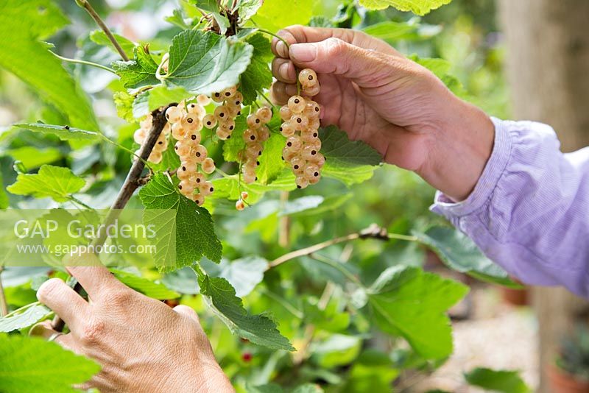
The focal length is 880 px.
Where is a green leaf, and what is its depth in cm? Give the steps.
Position in the image: (463, 255)
Endpoints: (414, 232), (520, 287)
Size in pixels = √((520 − 414)² + (287 − 232)²) = 119 px
True size ≈ 9.0 cm
Distance = focal length × true size ÷ size in pixels = 880 × 9.0 ÷ 119 = 66.6 cm
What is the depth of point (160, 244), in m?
0.480
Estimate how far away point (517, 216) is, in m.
0.661
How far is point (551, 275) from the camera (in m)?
0.708
